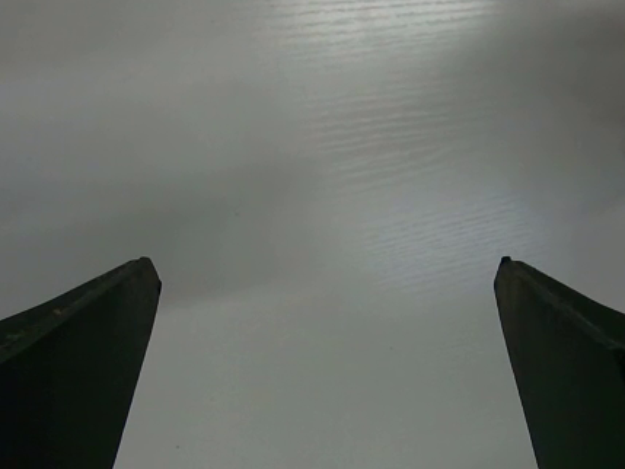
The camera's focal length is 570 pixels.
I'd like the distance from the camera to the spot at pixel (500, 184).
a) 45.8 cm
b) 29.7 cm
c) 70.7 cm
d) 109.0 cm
b) 29.7 cm
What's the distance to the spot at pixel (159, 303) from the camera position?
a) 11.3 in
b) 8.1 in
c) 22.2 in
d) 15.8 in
a) 11.3 in
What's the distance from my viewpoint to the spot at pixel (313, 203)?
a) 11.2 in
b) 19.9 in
a) 11.2 in
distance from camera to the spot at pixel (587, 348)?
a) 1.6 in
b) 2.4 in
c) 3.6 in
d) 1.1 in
c) 3.6 in
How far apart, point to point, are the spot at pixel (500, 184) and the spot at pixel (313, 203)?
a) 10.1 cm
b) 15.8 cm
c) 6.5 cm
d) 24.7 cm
a) 10.1 cm
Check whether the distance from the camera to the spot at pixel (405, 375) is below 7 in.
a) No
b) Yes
a) No
